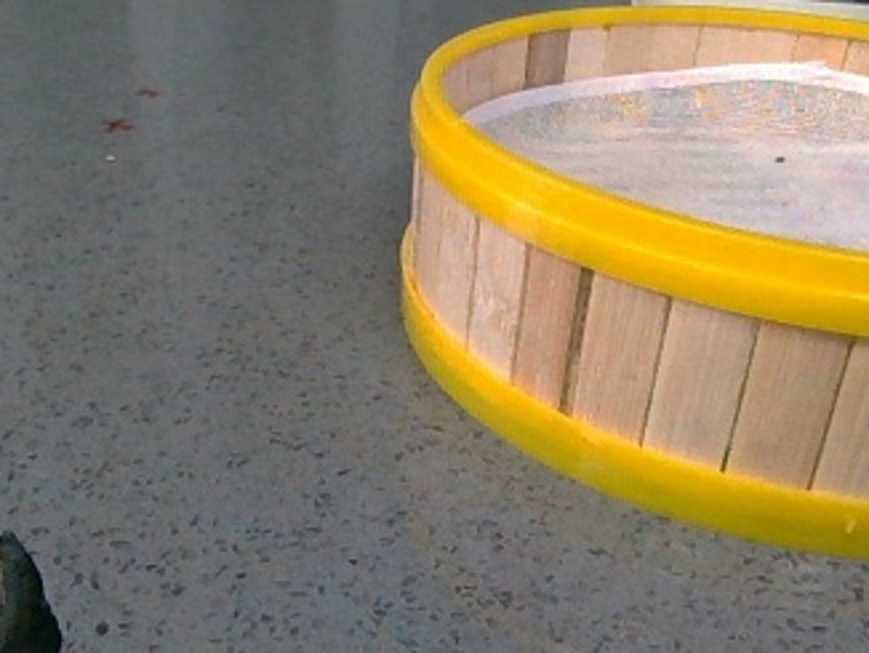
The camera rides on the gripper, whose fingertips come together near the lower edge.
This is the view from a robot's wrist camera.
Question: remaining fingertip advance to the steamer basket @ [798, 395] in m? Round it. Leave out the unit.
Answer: 0.11

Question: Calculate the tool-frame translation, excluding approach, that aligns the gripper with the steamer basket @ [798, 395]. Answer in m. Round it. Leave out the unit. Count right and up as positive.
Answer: 0.07, -0.04

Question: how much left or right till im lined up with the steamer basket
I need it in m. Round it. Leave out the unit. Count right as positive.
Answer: 0.07

